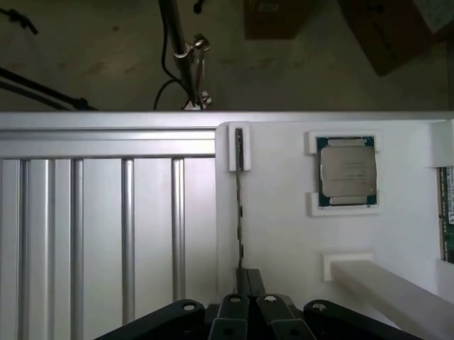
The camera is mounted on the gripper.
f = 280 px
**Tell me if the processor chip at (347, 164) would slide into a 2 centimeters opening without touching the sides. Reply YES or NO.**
NO

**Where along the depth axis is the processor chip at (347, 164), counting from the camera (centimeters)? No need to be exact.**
21

